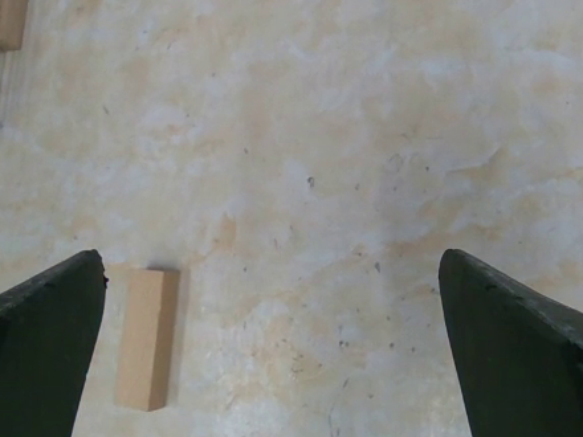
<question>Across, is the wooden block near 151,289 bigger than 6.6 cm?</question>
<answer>No.</answer>
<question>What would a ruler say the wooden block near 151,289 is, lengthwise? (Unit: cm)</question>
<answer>7.4 cm.</answer>
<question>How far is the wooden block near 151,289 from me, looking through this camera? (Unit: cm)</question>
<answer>31.6 cm.</answer>
